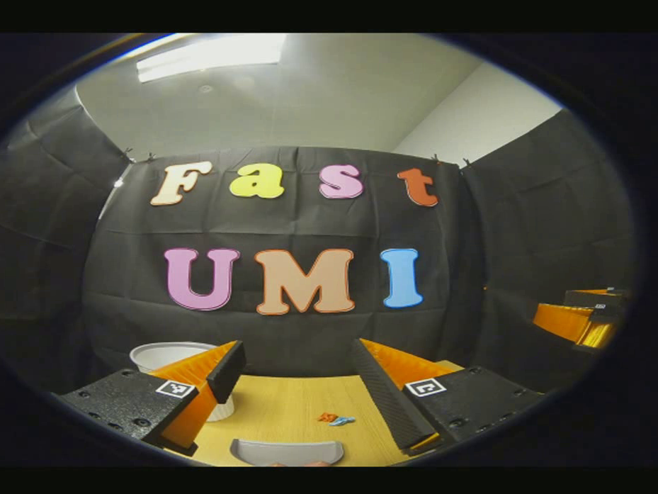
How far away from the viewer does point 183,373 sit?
0.077 metres

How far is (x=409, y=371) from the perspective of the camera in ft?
0.305

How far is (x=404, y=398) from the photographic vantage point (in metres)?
0.067

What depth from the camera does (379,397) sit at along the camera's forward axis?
8.5cm

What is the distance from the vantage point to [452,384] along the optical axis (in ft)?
0.217

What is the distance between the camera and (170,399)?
50mm

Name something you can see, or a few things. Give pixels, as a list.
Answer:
- wooden desktop (278, 402)
- grey dustpan (285, 451)
- white bin (168, 355)

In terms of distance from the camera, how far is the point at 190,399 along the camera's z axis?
5.7 cm
